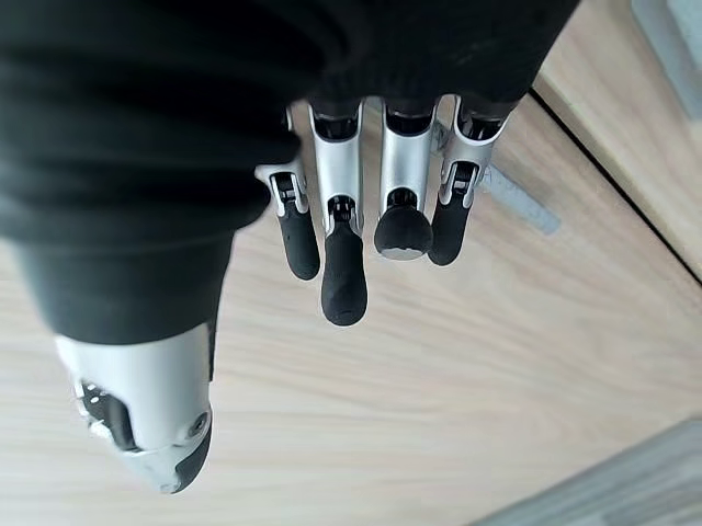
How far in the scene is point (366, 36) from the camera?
0.059 metres

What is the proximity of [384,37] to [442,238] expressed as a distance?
10.1cm

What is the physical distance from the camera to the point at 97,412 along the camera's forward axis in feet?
0.198

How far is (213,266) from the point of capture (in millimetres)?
62

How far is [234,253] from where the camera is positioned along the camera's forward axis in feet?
0.545

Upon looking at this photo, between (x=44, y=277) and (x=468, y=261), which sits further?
(x=468, y=261)

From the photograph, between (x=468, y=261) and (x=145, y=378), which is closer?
(x=145, y=378)

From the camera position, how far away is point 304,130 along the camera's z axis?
0.460 ft

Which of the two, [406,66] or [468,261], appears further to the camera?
[468,261]

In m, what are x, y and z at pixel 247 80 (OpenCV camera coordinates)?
(-0.012, -0.028, 0.049)

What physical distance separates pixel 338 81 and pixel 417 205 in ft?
0.245

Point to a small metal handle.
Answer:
(514, 197)

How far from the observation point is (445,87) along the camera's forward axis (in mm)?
79

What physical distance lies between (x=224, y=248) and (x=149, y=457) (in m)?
0.043

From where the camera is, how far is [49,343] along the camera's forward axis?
18.6cm

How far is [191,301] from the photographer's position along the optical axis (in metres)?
0.060

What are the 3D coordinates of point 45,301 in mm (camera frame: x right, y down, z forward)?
(-45, 4, 55)
